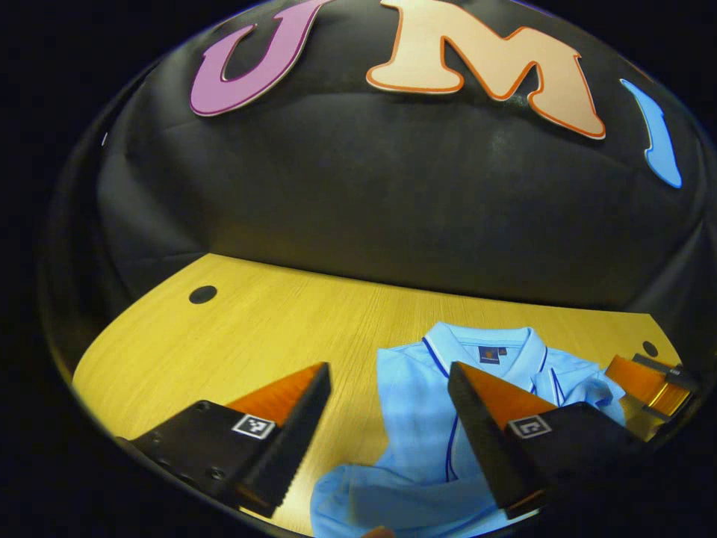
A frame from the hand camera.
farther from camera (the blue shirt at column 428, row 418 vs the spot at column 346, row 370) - the spot at column 346, row 370
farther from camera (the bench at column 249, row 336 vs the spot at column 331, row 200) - the spot at column 331, row 200
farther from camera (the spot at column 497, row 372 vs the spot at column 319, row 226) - the spot at column 319, row 226
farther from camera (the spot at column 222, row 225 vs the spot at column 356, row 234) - the spot at column 222, row 225
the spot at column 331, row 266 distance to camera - 38 centimeters
